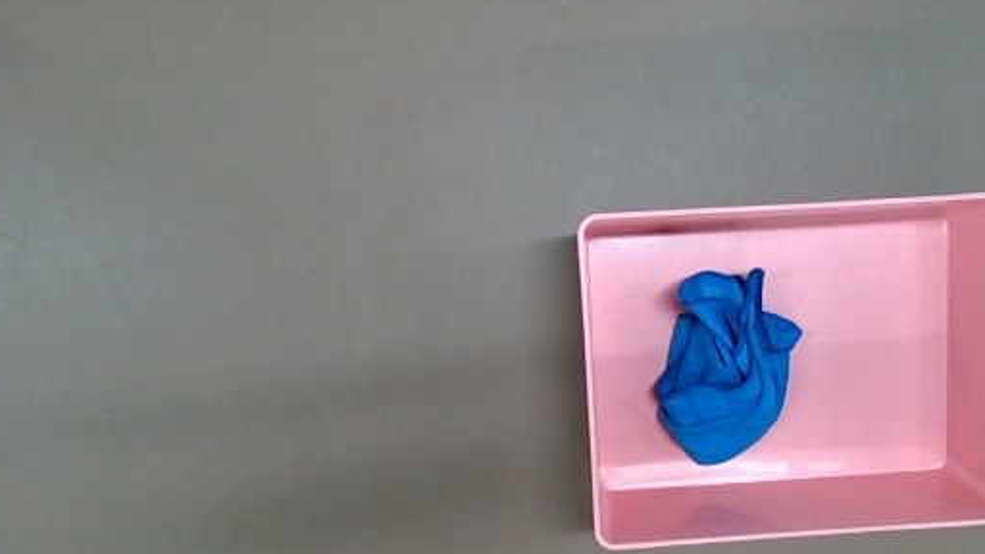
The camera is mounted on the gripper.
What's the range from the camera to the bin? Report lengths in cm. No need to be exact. 58 cm
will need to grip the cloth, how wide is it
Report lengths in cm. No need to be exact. 10 cm
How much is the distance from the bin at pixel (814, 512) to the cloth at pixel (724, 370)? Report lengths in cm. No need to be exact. 13 cm
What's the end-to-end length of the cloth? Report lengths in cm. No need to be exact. 16 cm
